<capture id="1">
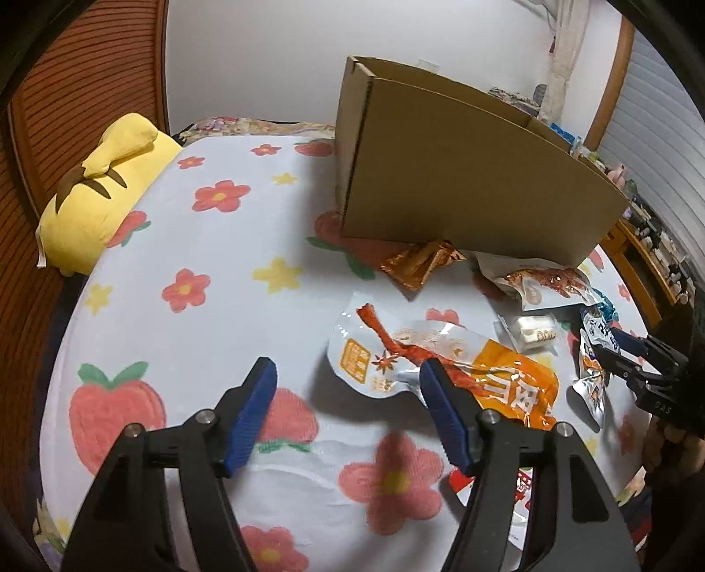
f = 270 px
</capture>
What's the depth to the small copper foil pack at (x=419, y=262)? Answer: Maybe 7.4 in.
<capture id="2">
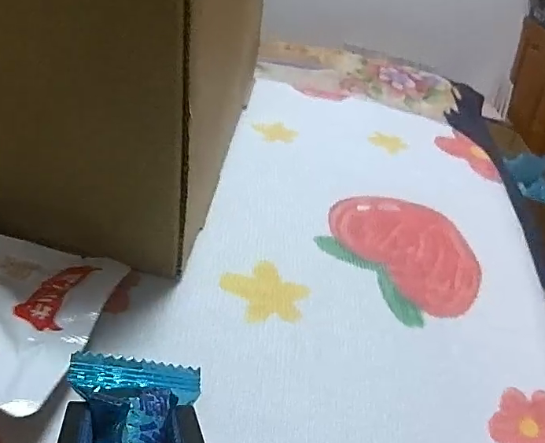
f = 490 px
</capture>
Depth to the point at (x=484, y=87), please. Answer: Roughly 80.4 in.
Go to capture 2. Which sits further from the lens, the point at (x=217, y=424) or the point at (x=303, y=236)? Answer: the point at (x=303, y=236)
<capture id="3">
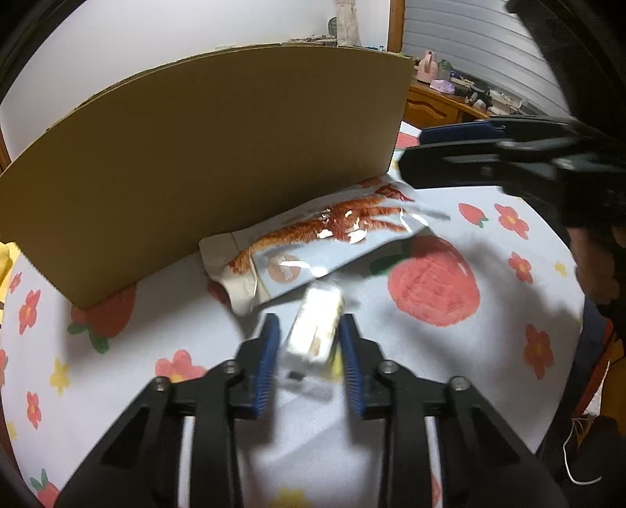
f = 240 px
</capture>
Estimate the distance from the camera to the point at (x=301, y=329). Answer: 4.3 in or so.
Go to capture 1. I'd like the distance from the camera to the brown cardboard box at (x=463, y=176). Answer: Looks like 6.4 in.
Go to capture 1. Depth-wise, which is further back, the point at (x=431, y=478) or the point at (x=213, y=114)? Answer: It would be the point at (x=213, y=114).
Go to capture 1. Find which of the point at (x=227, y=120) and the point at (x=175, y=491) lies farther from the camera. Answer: My answer is the point at (x=227, y=120).
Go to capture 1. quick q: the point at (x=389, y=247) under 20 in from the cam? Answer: Yes.
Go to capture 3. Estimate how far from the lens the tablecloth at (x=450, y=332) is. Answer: About 5.0 in.
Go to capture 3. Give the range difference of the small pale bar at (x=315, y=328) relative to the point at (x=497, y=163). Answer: It's 2.0 in deeper.
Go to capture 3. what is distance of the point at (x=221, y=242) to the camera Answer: That's 6.0 in.
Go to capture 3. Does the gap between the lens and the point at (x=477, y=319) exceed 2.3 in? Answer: Yes.
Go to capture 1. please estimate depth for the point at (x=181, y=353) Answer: That's 5.0 in.
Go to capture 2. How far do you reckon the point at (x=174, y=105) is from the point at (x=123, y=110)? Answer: They're about 0.6 in apart.
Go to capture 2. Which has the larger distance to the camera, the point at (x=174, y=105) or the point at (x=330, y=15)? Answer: The point at (x=330, y=15) sits farther back.
